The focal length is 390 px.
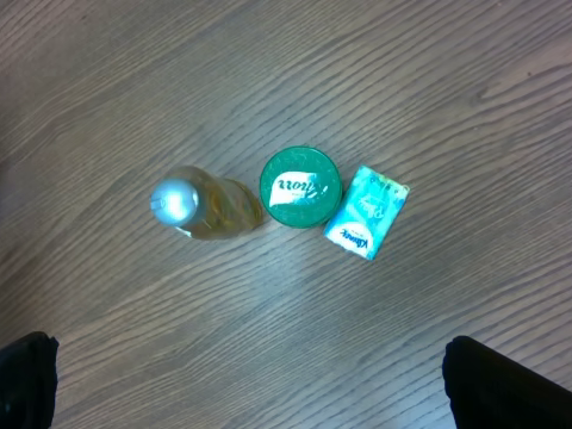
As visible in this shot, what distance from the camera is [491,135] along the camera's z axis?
37.1 cm

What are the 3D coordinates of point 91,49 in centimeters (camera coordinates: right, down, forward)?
(-21.9, -18.6, 41.8)

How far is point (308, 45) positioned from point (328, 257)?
0.21 m

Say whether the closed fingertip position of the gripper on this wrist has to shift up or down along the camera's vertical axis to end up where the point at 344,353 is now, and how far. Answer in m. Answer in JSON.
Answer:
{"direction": "down", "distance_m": 0.102}

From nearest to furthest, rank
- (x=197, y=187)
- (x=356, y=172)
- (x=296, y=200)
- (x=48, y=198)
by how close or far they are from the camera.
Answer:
(x=197, y=187), (x=296, y=200), (x=356, y=172), (x=48, y=198)

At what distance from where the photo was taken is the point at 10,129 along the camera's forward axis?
0.43m

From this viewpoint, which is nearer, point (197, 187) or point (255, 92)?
point (197, 187)

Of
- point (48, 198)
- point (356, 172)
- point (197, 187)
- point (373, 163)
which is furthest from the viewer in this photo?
point (48, 198)

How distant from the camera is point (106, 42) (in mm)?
416

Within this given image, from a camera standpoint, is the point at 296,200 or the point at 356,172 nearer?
the point at 296,200

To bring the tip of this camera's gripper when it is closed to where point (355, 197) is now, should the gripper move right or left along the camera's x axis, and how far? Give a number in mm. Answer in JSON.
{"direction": "right", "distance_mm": 69}

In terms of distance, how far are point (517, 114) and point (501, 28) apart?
0.08m

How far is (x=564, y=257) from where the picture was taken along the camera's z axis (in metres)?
0.36

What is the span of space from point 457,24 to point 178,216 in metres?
0.32

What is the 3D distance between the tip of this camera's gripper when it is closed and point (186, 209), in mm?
156

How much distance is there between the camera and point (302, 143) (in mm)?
390

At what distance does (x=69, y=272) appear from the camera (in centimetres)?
41.9

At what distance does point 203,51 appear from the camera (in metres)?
0.40

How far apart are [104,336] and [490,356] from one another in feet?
1.39

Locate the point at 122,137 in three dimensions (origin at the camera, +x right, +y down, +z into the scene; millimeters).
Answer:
(-180, -85, 413)

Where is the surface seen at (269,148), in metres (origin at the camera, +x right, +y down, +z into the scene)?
(-0.017, -0.067, 0.394)

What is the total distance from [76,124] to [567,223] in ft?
1.66

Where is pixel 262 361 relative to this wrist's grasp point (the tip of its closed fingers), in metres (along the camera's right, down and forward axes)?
(-0.017, 0.115, 0.298)

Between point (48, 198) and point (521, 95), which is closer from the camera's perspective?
point (521, 95)

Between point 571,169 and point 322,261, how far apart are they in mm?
238

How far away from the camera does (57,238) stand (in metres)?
0.42

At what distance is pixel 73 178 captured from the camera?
16.51 inches
